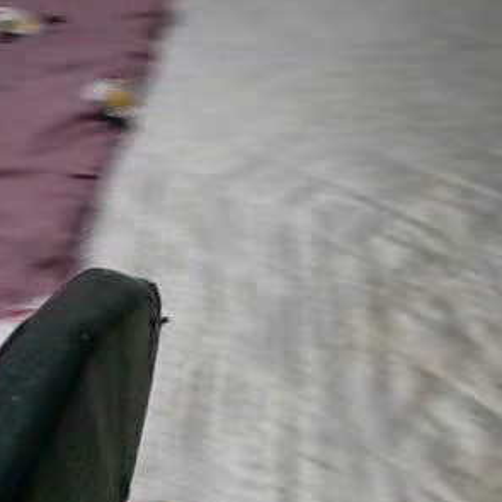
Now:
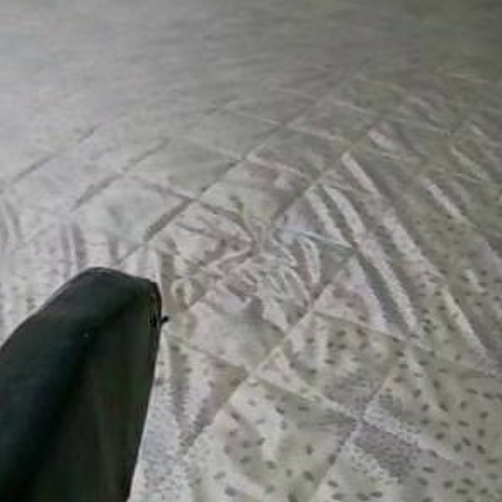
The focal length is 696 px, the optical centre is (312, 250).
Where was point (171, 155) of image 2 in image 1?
[373, 168]
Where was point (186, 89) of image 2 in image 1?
[389, 106]
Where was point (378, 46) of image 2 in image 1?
out of view
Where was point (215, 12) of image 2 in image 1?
[417, 35]
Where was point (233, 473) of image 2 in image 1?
[434, 479]
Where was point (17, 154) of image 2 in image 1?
[234, 153]
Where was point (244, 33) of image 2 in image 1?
[445, 56]
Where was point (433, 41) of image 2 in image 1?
out of view
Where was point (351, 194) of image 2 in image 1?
out of view
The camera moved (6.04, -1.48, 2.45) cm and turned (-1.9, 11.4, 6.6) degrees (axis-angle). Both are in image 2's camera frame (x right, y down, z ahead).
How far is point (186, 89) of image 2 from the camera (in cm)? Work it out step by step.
Same point in image 1: (389, 106)
Lens distortion: small
Without the rotation = (389, 106) rotated by (1.9, -11.4, -6.6) degrees = (232, 82)
Disparity in x = 232 - 186 = 46 px
Pixels from centre = 232 - 312 = -80 px
Depth = (focal length * move right - pixels from centre * move ahead) / disparity = (696 * 6.04 - (-80) * 2.45) / 46 = (4203.84 - (-196)) / 46 = 4399.84 / 46 = 95.6 cm
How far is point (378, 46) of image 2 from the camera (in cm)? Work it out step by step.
Same point in image 1: out of view, so can't triangulate
Depth ~ 108.1 cm
